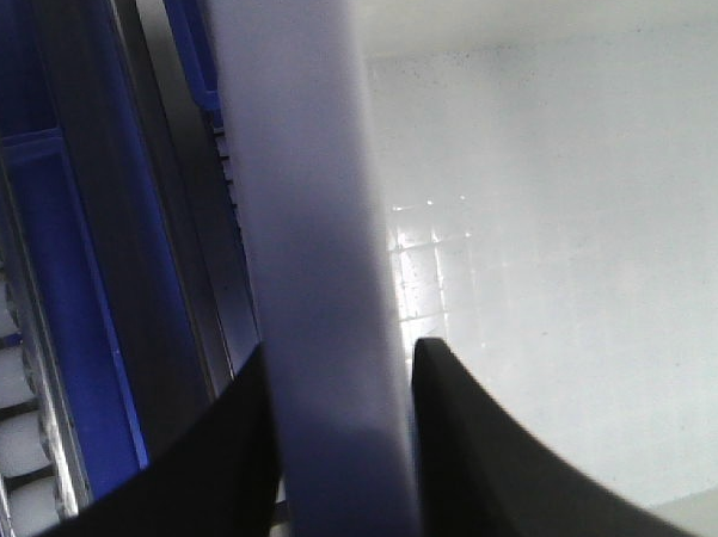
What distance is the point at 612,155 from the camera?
0.982 ft

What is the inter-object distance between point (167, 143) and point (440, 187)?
0.459 feet

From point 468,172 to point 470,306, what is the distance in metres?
0.065

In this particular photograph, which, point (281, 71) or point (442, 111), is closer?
point (281, 71)

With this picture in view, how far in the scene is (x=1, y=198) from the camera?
0.946 ft

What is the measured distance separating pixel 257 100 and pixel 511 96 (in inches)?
9.28

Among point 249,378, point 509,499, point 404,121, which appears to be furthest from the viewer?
point 404,121

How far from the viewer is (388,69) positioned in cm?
27.4

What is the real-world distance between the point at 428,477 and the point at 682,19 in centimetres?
28.0

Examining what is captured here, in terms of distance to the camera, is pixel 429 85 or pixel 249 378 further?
pixel 429 85

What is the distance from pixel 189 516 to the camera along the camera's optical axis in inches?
2.56

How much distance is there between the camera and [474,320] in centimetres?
29.2

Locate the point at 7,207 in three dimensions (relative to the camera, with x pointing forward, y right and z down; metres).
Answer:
(0.294, -0.175, -0.031)

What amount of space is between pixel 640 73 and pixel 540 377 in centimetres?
16.3

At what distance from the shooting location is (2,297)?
0.291 m

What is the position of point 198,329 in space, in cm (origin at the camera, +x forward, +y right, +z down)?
(28.8, -7.8, 3.0)

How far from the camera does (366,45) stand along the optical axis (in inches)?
9.27

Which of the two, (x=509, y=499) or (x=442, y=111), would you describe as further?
(x=442, y=111)

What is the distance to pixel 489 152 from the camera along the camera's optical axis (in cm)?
28.8

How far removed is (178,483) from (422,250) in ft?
0.728

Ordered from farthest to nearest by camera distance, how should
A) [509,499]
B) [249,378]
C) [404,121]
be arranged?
[404,121], [249,378], [509,499]

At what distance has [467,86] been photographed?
0.284 m

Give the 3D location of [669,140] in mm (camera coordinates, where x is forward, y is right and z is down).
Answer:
(305, 159, -66)
